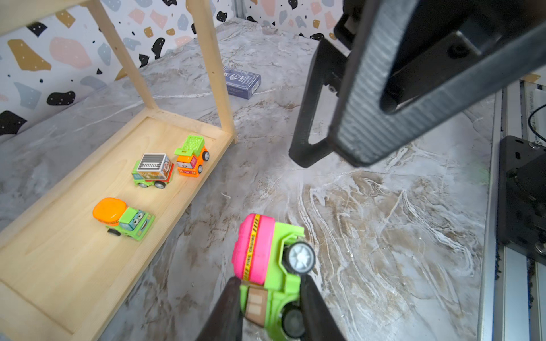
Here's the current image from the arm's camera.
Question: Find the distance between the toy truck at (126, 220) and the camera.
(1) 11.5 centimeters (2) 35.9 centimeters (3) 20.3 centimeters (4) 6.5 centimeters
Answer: 3

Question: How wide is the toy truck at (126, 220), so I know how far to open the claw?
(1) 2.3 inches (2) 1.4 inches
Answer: 2

